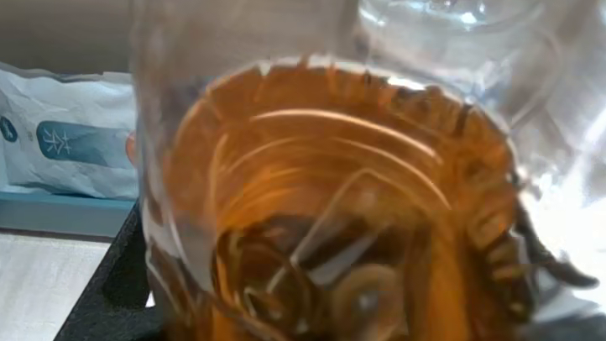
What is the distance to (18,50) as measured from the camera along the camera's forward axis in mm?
256

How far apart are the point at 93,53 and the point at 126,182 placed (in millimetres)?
70

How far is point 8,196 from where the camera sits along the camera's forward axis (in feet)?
0.748

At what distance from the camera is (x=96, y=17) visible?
244mm

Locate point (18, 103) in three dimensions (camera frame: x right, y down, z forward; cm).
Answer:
(-12.6, -3.0, 23.4)

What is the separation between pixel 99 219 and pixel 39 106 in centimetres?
5.6

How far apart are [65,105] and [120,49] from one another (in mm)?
46

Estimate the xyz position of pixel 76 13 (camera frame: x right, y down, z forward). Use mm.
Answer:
(-103, -71, 242)

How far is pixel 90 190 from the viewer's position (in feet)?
0.802

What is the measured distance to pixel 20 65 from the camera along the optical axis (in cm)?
26.2

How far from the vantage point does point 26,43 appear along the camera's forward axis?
0.252 m

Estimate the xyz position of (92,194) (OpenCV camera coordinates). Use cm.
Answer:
(-9.7, 1.1, 24.5)

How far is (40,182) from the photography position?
247 mm

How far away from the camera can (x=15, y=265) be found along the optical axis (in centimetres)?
24.4

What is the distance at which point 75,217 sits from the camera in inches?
9.37
